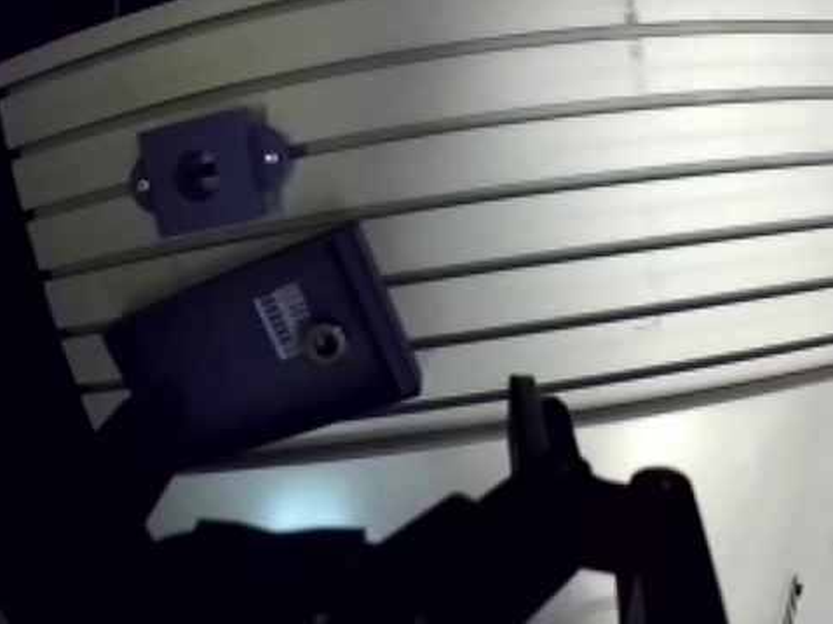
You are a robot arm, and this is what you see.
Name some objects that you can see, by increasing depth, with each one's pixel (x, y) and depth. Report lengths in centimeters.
1. purple mounting bracket: [222, 168], 40.8 cm
2. metal nut: [325, 342], 46.9 cm

